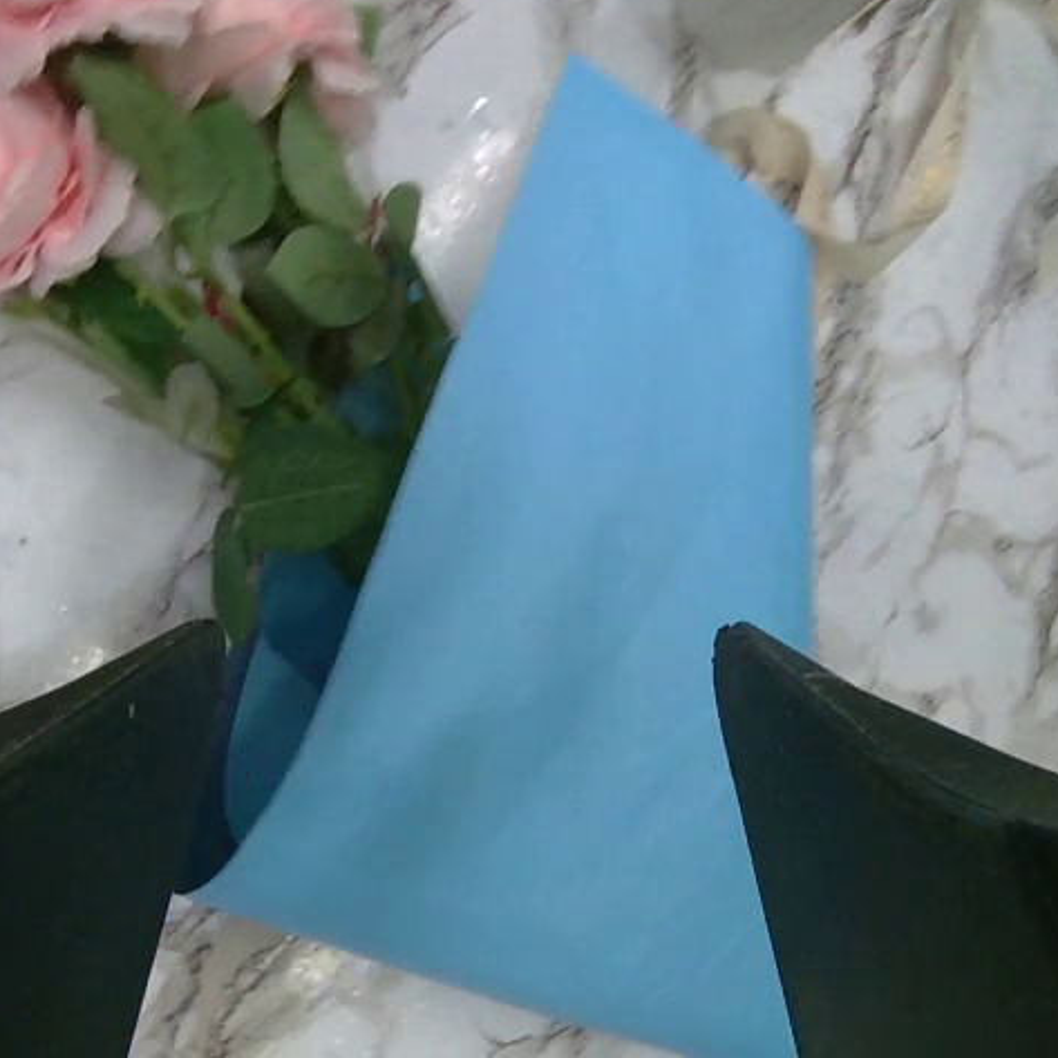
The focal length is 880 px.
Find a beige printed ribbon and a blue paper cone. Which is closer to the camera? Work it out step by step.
Beige printed ribbon: at (743, 142), depth: about 38.4 cm
Blue paper cone: at (488, 806), depth: about 24.0 cm
Depths: 24.0 < 38.4
Closer to the camera: blue paper cone
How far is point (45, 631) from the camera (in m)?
0.30
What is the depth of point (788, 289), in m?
0.28
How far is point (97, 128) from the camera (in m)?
0.23
